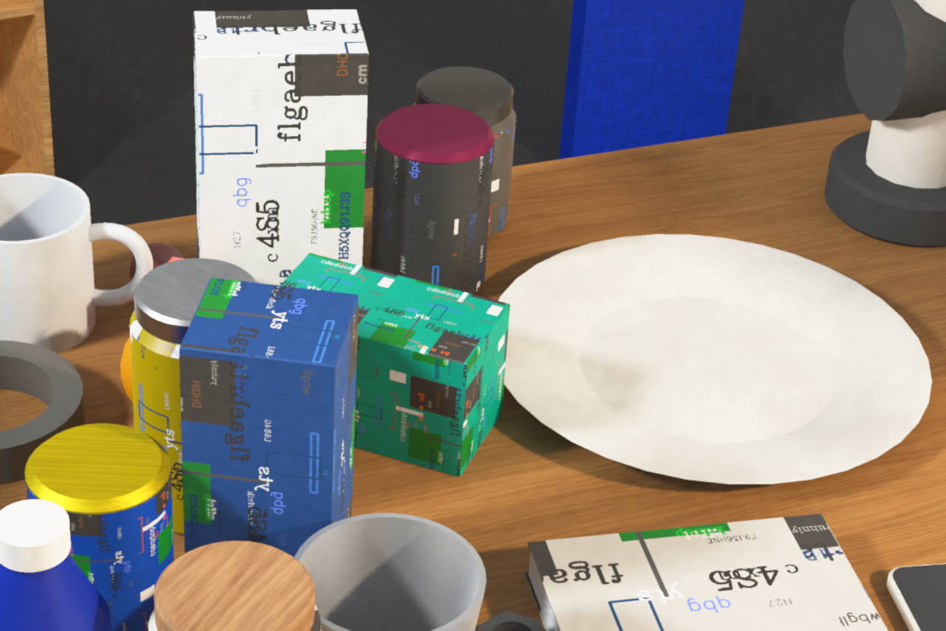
### Find the distance between the plate at <712, 359> and the camera. I need it in metres.
Maybe 1.23 m.

### What's the camera's distance to the can at <432, 195> in metres?
Approximately 1.22 m.

### Which of these is closer to the viewer: the box at <267, 414> or the spot at pixel <752, 59>?
The closer one is the box at <267, 414>.

### What depth does the camera see the spot at pixel <118, 52> at in metres?
The spot at pixel <118, 52> sits about 3.17 m away.

### Distance from camera: which is greater, the spot at pixel <426, 441> or the spot at pixel <521, 176>?
The spot at pixel <521, 176>, by depth.

### Compared with the spot at pixel <542, 103>, is the spot at pixel <624, 598> closer to the camera? (Y/N)
Y

